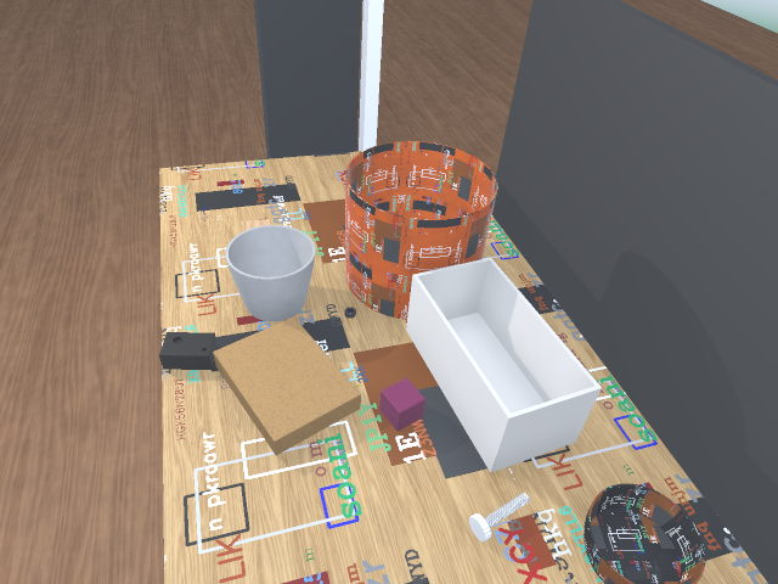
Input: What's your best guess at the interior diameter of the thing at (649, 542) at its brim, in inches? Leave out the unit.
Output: 4.5
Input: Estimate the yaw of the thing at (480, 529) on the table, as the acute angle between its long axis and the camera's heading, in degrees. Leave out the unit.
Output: 54
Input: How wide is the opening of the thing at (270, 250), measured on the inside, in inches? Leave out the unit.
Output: 4.7
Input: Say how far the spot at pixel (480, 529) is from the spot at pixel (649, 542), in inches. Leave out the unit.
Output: 7.5
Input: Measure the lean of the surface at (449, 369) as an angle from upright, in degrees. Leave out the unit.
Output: 0
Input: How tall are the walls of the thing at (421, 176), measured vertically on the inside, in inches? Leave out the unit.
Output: 7.3
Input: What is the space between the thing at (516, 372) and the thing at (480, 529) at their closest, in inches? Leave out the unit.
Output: 1.7
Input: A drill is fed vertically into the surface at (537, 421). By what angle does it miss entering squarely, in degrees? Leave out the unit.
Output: 90
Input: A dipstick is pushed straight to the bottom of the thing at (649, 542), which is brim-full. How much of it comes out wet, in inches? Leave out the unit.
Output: 1.6
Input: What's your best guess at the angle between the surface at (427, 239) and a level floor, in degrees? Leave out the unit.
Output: 90
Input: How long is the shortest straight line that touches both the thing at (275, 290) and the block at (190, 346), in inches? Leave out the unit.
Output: 2.7
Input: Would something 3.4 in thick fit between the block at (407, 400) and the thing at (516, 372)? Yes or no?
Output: No
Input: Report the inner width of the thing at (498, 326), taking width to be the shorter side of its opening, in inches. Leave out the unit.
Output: 4.5
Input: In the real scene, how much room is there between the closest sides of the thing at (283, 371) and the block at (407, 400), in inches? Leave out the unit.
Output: 1.0
